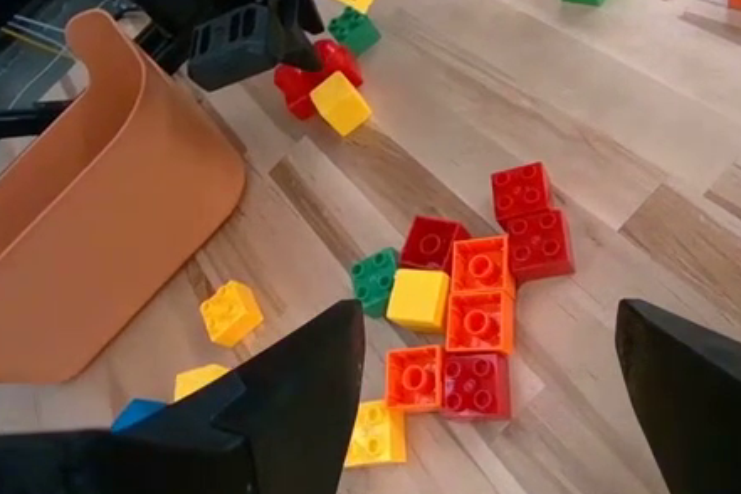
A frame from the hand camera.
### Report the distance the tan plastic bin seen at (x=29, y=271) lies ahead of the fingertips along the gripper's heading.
21.4 centimeters

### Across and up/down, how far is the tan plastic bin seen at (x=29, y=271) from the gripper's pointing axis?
27.5 centimeters to the left, then 9.1 centimeters down

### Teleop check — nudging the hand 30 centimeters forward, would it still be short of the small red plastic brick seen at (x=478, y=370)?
No

